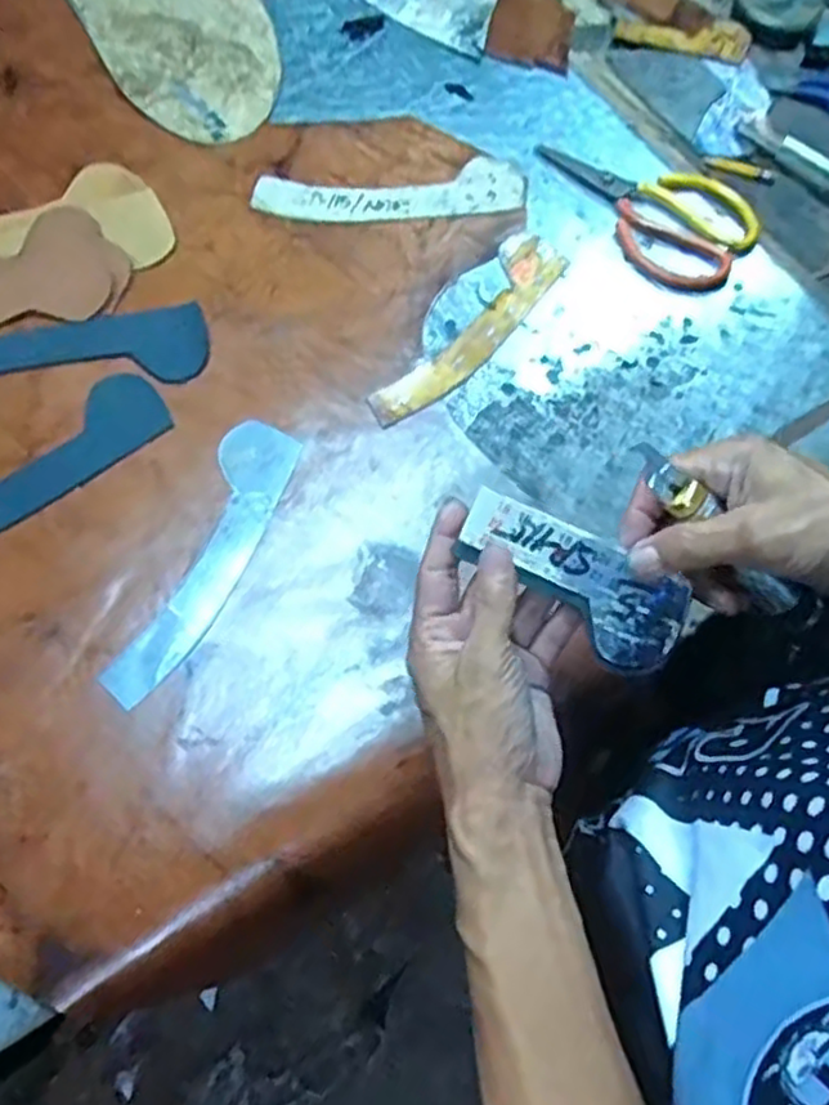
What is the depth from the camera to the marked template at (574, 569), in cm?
41.2
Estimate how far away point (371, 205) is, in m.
0.633
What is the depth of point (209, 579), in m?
0.523
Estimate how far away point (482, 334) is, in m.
0.595
